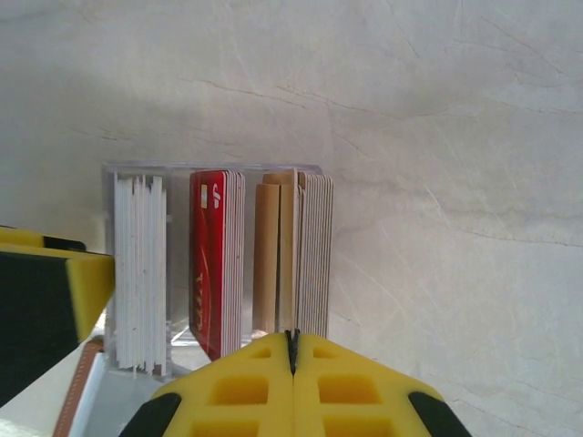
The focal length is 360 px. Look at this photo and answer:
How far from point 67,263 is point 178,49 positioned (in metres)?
0.133

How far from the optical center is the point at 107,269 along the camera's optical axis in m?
0.157

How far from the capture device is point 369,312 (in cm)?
21.5

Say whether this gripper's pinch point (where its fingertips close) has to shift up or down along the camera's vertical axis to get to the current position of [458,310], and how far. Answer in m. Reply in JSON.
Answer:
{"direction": "down", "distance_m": 0.020}

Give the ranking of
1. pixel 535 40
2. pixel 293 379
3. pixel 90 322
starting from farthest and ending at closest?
pixel 535 40 > pixel 90 322 > pixel 293 379

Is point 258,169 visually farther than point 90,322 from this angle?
Yes

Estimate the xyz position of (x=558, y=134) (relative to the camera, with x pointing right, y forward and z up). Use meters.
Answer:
(0.156, 0.203, 0.049)

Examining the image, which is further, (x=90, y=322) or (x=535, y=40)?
(x=535, y=40)

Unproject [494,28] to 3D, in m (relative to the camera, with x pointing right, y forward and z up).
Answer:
(0.116, 0.198, 0.107)

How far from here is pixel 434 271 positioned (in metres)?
0.212

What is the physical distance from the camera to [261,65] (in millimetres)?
202

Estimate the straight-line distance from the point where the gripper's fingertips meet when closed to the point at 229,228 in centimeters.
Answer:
6.5

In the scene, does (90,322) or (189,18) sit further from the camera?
(189,18)

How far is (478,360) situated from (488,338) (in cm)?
1.5

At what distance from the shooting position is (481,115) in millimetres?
203

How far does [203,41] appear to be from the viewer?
0.201m

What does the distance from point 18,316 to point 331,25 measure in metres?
0.200

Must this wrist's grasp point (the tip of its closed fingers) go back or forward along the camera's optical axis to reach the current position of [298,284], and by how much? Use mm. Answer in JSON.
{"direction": "forward", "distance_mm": 31}

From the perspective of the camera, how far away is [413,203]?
20.8 cm

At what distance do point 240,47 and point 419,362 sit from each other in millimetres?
214

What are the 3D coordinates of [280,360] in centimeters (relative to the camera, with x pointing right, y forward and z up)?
(-0.1, 7.5, -2.9)

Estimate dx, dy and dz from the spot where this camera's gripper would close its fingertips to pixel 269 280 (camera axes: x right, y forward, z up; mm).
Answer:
(-8, 46, 11)

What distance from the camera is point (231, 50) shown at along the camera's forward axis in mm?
201

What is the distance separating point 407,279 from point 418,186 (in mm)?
55

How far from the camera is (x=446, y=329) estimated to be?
0.215 meters

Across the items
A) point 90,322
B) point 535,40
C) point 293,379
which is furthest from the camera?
point 535,40

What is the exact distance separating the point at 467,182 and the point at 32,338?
221mm
